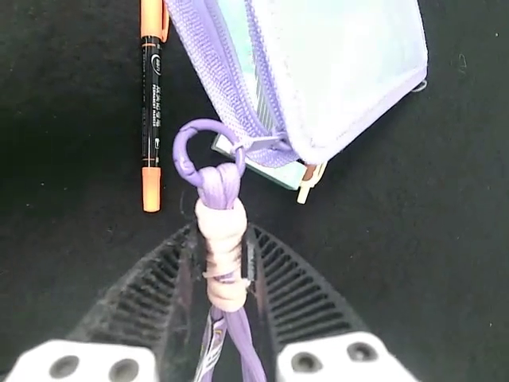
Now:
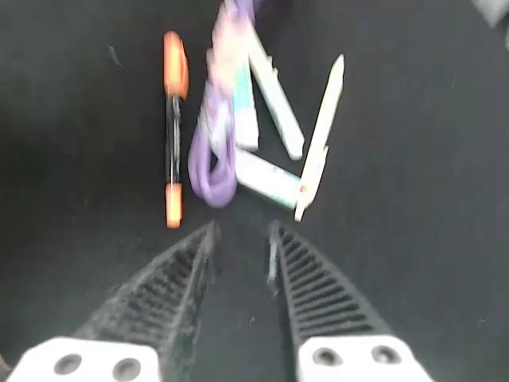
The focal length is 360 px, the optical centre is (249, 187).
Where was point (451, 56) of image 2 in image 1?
[499, 15]
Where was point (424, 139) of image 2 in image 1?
[458, 117]
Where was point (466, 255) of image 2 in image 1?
[491, 252]
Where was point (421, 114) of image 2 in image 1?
[459, 85]
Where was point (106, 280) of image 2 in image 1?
[72, 277]
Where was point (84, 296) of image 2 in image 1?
[46, 295]
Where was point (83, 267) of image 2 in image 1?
[44, 262]
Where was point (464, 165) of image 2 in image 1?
[500, 150]
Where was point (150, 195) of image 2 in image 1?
[126, 177]
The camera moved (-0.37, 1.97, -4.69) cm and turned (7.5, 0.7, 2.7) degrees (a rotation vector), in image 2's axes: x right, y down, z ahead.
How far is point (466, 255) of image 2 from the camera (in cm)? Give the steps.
In image 1: (491, 252)
Lens distortion: small
Corrected for the turn = (491, 252) rotated by (-7.5, -0.7, -2.7) degrees = (496, 290)
Disparity in y = 290 - 255 = 35 px
Pixels from centre = 290 - 187 = 103 px
Depth = (focal length · move down - pixels from centre · move ahead) / disparity = (360 · 1.97 - 103 · (-4.69)) / 35 = (709.2 - (-483.07)) / 35 = 1192.27 / 35 = 34.1 cm
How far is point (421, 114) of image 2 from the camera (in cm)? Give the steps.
In image 1: (459, 85)
Lens distortion: small
Corrected for the turn = (459, 85) rotated by (-7.5, -0.7, -2.7) degrees = (443, 126)
Disparity in x = 443 - 421 = 22 px
Pixels from centre = 443 - 249 = 194 px
Depth = (focal length · move right - pixels from centre · move ahead) / disparity = (360 · (-0.37) - 194 · (-4.69)) / 22 = (-133.2 - (-909.86)) / 22 = 776.66 / 22 = 35.3 cm
